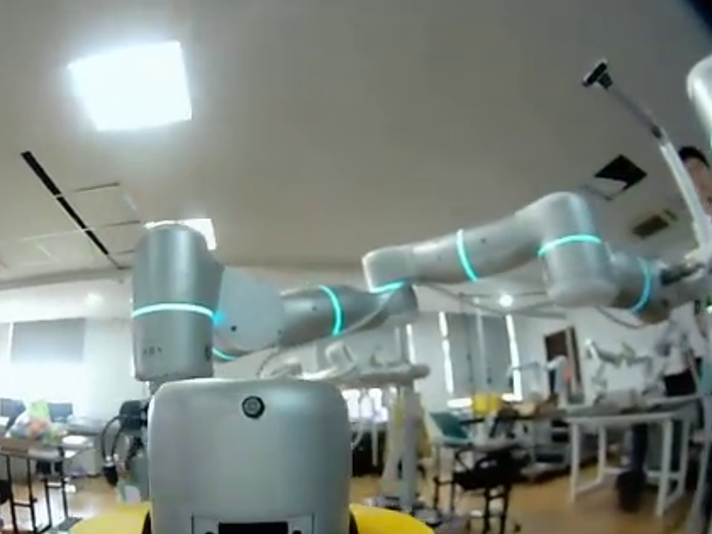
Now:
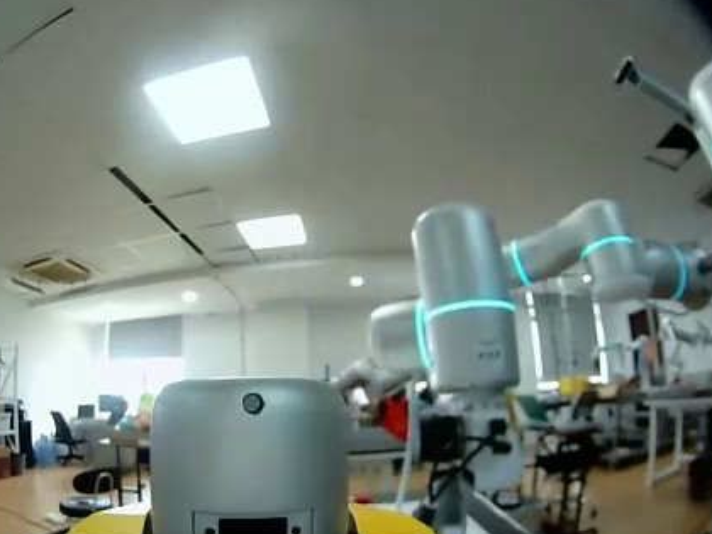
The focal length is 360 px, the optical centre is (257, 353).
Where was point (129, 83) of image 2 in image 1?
[56, 61]
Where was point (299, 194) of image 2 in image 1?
[212, 197]
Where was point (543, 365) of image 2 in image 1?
[454, 383]
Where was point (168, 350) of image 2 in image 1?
[70, 355]
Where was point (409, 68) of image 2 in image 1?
[348, 72]
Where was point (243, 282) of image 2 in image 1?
hidden
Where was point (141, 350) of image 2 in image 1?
[42, 353]
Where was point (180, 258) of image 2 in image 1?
[85, 257]
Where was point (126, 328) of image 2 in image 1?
[29, 329]
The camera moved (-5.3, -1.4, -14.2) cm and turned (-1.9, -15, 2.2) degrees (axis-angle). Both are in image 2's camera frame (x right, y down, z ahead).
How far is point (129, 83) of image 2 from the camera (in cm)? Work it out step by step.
Same point in image 1: (56, 61)
Lens distortion: too large to triangulate
Depth by eye ~ 145.5 cm
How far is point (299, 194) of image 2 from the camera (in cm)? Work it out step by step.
Same point in image 1: (212, 197)
Lens distortion: too large to triangulate
Depth by eye ~ 277.7 cm
